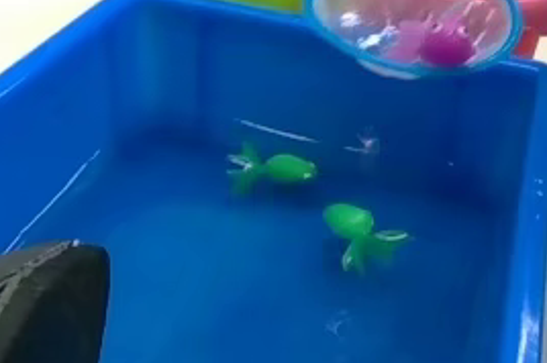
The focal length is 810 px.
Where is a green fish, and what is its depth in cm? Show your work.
Pixel: (284, 170)
Endpoints: (229, 171), (306, 159)
Size in the image = √((306 − 229)² + (171 − 159)²) = 78 px
Physical size ≈ 3.5 cm
Distance = focal length × physical size ÷ size in the image = 810 × 3.5 ÷ 78 = 36.3 cm
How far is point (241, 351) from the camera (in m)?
0.281
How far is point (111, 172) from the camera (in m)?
0.357
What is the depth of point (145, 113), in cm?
37.2
